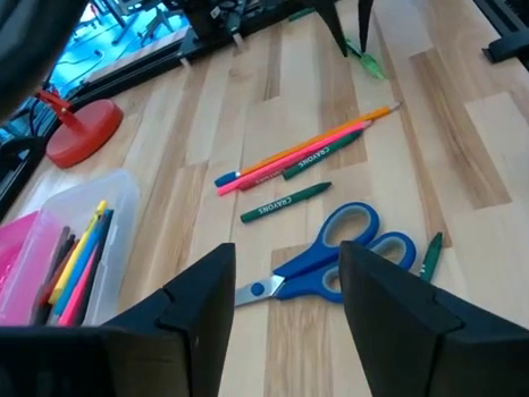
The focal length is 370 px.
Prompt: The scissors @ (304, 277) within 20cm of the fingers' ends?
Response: yes

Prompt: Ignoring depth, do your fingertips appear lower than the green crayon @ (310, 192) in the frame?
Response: yes

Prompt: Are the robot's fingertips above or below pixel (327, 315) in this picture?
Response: above

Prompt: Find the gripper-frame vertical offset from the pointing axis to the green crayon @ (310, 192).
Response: down: 5.2cm

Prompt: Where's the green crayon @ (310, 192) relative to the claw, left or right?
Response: right

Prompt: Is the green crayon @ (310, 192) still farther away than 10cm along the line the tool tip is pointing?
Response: yes

